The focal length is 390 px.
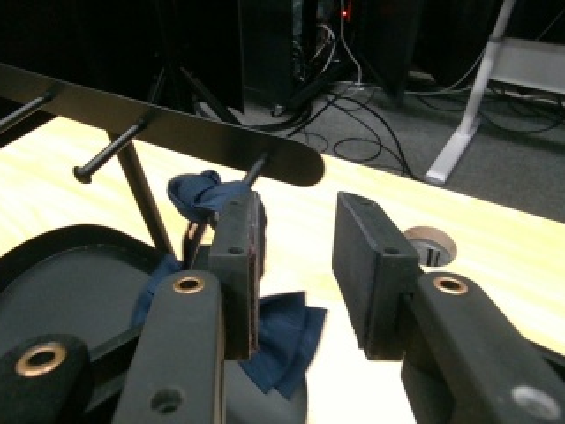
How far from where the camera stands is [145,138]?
0.19 metres

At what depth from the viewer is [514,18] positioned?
1.39 metres

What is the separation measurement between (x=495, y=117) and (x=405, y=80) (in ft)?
1.64

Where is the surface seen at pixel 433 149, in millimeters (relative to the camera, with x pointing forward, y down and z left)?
(1530, -246, -590)

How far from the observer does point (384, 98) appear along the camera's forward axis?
183.0cm

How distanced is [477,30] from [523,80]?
1.297 feet

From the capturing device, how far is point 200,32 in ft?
4.45

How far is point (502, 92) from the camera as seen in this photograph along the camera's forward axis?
5.765ft

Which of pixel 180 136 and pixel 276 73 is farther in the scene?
pixel 276 73

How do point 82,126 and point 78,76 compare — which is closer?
point 82,126

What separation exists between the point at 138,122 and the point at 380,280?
5.78 inches

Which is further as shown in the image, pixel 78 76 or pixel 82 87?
pixel 78 76

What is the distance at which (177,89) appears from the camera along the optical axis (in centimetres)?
145.5

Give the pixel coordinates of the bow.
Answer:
(286, 340)

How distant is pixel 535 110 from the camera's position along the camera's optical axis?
168.9 centimetres

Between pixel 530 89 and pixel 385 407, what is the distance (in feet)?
6.22

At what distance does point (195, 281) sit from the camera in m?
0.07

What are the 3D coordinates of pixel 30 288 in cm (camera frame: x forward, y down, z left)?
(33.7, 7.0, 22.9)
